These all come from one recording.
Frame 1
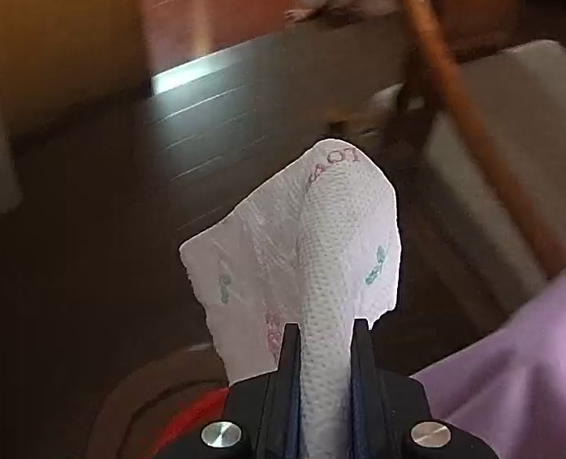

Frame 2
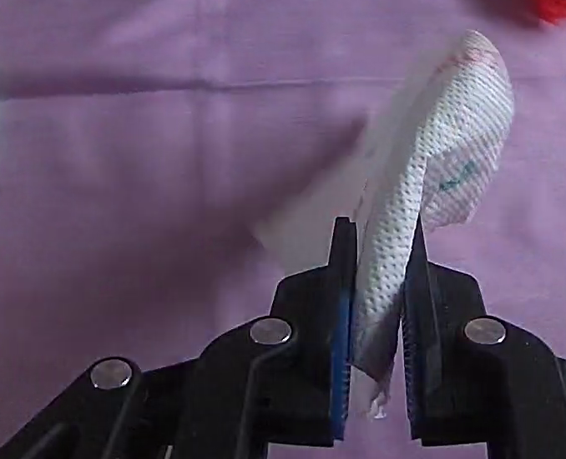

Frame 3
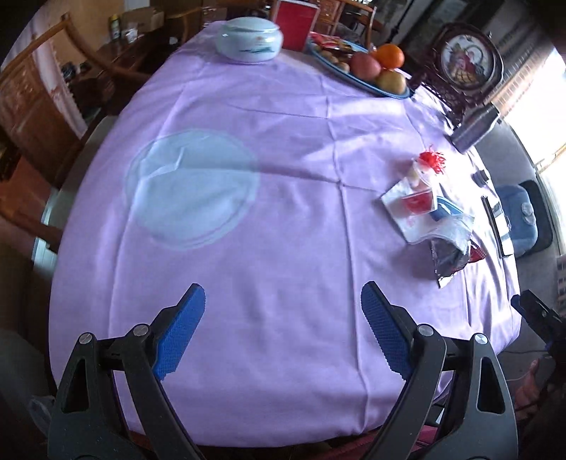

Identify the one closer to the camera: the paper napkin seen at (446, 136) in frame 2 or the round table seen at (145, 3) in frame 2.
The paper napkin.
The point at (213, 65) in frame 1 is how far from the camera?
1535 millimeters.
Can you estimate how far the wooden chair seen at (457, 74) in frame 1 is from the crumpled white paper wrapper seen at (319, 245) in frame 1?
440 millimeters.
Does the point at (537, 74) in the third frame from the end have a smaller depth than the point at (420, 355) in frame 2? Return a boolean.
False
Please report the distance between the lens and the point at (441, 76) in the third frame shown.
401 millimeters.
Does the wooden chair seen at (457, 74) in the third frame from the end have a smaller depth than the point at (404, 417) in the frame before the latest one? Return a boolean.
False
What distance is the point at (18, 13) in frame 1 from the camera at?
1114 millimeters.
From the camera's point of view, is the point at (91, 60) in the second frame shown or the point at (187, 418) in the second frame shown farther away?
The point at (91, 60) in the second frame shown.
